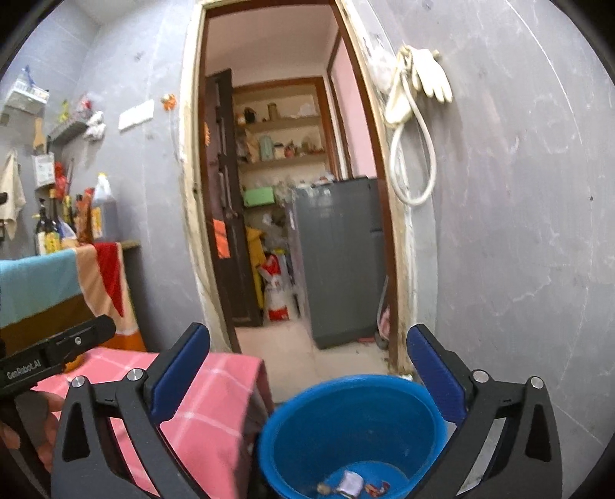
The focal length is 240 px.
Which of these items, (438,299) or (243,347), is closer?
(438,299)

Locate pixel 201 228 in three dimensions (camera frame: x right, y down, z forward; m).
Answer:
(-0.346, -0.092, 0.738)

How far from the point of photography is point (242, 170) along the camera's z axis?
1914mm

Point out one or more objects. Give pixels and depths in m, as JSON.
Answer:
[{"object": "grey appliance", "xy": [340, 257], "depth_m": 1.140}, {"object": "blue bucket", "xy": [292, 434], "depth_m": 0.317}]

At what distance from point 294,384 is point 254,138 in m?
1.914

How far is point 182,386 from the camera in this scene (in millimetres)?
75

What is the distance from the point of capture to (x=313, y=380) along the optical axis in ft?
3.180

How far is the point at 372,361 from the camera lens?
102.9 cm

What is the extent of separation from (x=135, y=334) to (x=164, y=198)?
456 millimetres

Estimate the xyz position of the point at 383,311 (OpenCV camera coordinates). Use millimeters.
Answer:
(415, 290, 1175)

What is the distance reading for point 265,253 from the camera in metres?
1.741

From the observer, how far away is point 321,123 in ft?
6.167

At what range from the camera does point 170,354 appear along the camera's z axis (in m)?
0.077

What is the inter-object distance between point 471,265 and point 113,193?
1245 millimetres

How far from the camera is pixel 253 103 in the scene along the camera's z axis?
1855 mm

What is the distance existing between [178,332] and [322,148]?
182.9cm

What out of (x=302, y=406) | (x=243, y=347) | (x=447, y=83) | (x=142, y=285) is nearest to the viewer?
(x=302, y=406)
